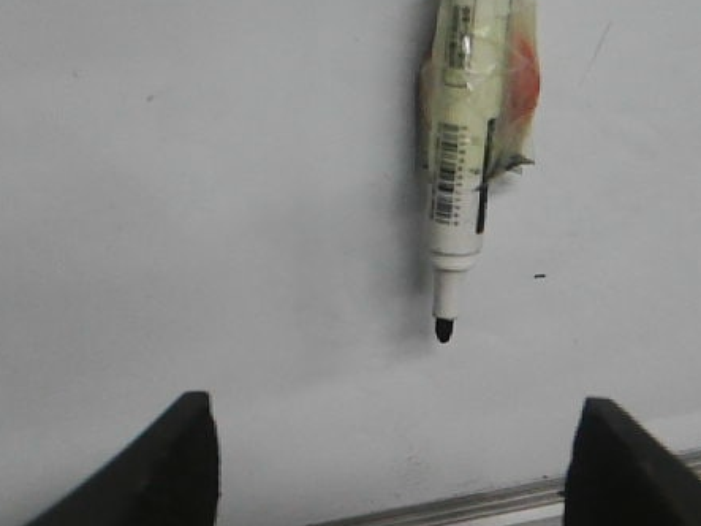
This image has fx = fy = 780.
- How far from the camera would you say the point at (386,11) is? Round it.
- ~19 cm.
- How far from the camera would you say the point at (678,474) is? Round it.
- ~9 cm.
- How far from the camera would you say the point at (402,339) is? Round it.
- ~22 cm.
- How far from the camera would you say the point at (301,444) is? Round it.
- ~23 cm.
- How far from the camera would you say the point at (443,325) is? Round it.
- ~20 cm.
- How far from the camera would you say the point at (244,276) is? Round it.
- ~21 cm.
